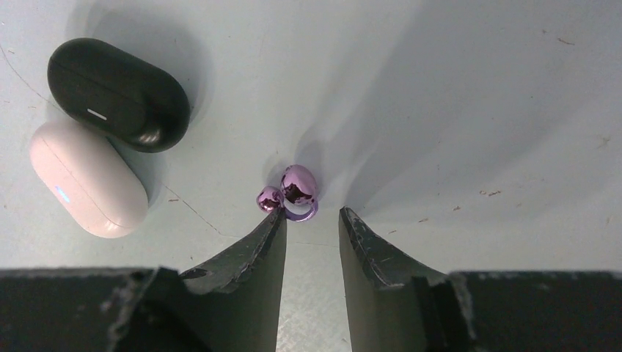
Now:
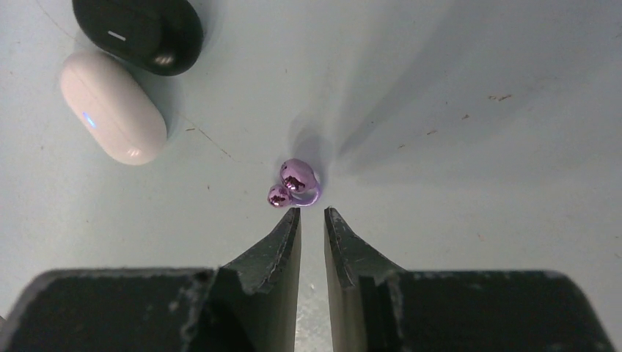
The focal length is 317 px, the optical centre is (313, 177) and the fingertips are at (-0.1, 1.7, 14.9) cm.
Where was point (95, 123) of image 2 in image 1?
[69, 197]
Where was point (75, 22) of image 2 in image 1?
[48, 87]
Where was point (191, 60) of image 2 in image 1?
[177, 137]
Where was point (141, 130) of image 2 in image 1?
[121, 204]
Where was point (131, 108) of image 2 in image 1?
[110, 183]
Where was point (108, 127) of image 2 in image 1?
[83, 202]
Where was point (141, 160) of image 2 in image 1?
[119, 233]
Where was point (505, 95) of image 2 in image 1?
[494, 191]
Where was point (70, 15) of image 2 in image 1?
[44, 80]
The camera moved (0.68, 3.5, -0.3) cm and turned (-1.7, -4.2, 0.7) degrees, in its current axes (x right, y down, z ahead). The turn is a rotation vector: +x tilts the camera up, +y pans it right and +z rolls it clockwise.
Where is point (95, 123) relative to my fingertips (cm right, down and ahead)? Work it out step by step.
In image 1: (69, 197)
Lens distortion: small
With the camera's turn undone = (69, 197) rotated by (1.7, 4.2, -0.7) degrees = (105, 189)
Parallax in y = 189 - 123 = 66 px
Pixels from centre = 189 - 177 = 12 px
Depth = (focal length * move down - pixels from centre * move ahead) / parallax = (317 * 3.5 - 12 * (-0.3)) / 66 = (1109.5 - (-3.6)) / 66 = 1113.1 / 66 = 16.9 cm
Right of the camera: about -11.8 cm
Down from the camera: about -2.9 cm
From the fingertips = (right, down, depth) - fingertips = (-11.8, -2.9, 16.9) - (-0.1, 1.7, 14.9) = (-11.7, -4.6, 2.0) cm
Is that point where the fingertips would close? no
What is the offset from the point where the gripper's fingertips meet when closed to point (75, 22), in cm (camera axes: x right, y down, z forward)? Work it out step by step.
In image 1: (48, 87)
Lens distortion: small
With the camera's turn undone = (48, 87) rotated by (1.7, 4.2, -0.7) degrees = (82, 85)
Parallax in y = 85 - 22 = 63 px
Pixels from centre = 85 - 177 = -92 px
Depth = (focal length * move down - pixels from centre * move ahead) / parallax = (317 * 3.5 - (-92) * (-0.3)) / 63 = (1109.5 - 27.6) / 63 = 1081.9 / 63 = 17.2 cm
Right of the camera: about -13.2 cm
Down from the camera: about -8.5 cm
From the fingertips = (right, down, depth) - fingertips = (-13.2, -8.5, 17.2) - (-0.1, 1.7, 14.9) = (-13.1, -10.2, 2.3) cm
Is that point where the fingertips would close? no
